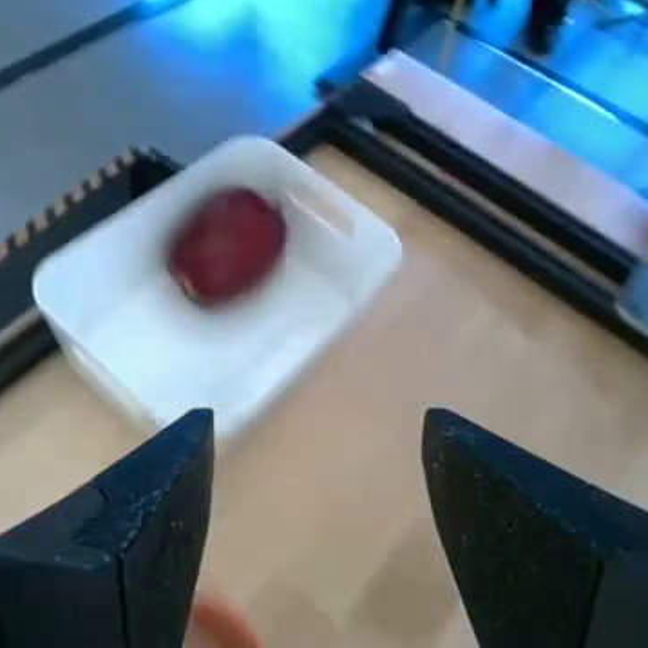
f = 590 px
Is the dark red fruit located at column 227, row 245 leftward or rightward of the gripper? left
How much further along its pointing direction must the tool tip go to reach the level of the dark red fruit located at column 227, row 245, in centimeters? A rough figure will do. 28 centimeters
